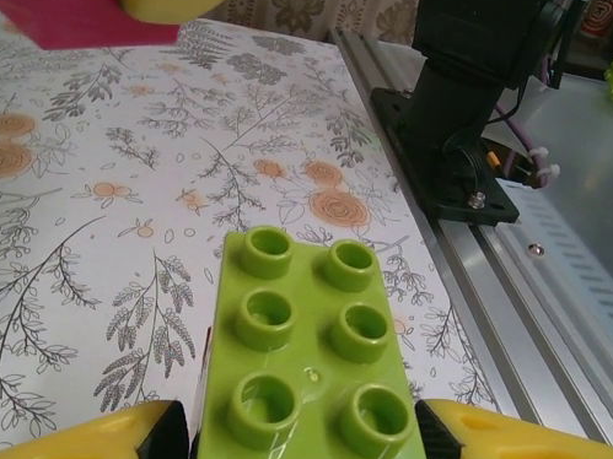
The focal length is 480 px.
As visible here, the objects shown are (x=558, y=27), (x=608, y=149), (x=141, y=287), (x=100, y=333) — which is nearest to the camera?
(x=100, y=333)

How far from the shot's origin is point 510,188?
1.272 feet

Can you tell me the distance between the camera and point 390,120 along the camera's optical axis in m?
0.420

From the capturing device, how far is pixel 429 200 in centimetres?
32.6

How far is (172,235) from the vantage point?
0.247m

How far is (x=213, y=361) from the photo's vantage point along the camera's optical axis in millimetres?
70

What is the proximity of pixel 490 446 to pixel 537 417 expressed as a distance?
0.165 metres

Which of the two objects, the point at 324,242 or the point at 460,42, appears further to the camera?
the point at 460,42

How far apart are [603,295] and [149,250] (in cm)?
26.9

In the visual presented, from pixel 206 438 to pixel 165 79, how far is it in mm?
382

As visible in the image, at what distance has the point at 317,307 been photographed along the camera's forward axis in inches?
3.28

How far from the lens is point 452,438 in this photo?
0.073 metres

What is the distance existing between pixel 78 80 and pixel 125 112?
59 mm

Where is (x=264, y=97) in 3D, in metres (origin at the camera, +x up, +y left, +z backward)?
(0.113, 0.036, -0.414)

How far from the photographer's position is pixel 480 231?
325 mm

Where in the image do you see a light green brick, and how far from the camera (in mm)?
(305, 370), 73 mm

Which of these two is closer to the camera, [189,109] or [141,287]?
[141,287]

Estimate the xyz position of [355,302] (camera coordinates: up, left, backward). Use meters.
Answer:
(-0.012, -0.008, -0.080)
